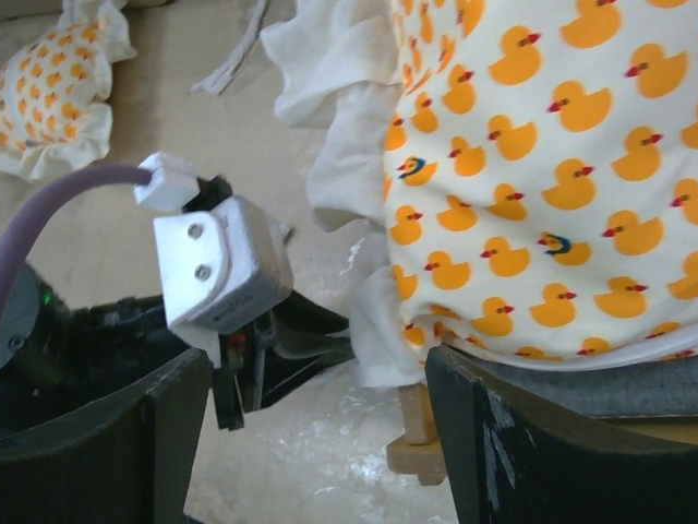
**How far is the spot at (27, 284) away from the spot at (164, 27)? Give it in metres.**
roughly 0.394 m

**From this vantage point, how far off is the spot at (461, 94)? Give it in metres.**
That's 0.162 m.

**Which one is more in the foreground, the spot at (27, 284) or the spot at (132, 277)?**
The closer one is the spot at (27, 284).

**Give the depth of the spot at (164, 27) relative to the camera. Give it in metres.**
About 0.463 m.

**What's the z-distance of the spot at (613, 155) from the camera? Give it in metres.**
The spot at (613, 155) sits about 0.148 m away.

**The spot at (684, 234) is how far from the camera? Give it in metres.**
Around 0.151 m.

